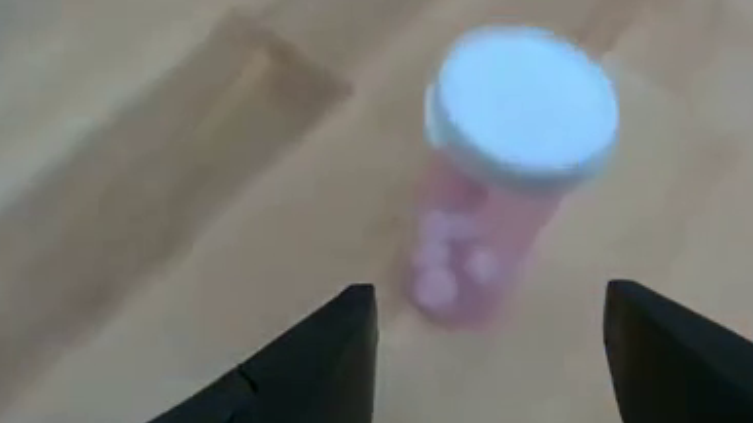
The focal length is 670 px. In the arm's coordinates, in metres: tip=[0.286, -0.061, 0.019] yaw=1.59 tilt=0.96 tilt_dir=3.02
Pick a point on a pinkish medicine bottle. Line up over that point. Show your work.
Pinkish medicine bottle: at (520, 109)
Going straight down, the gripper lands at: (452, 372)
Offset right in the image ≈ -0.003 m
Offset up in the image ≈ 0.019 m
Image right, in the arm's axes = (cos(yaw), sin(yaw)) = (cos(1.59), sin(1.59)) = (-0.019, 1.000)
Image up, in the arm's axes = (-sin(yaw), cos(yaw)) = (-1.000, -0.019)
Move = offset right · image right + offset up · image up = -0.003 · (-0.019, 1.000) + 0.019 · (-1.000, -0.019) = (-0.019, -0.003) m
Target = tip + move = (0.286, -0.061) + (-0.019, -0.003) = (0.267, -0.064) m
Distance to move = √((-0.019)² + (-0.003)²) = 0.019 m
Already lined up (within 0.02 m)? 0.019 < 0.02, so yes
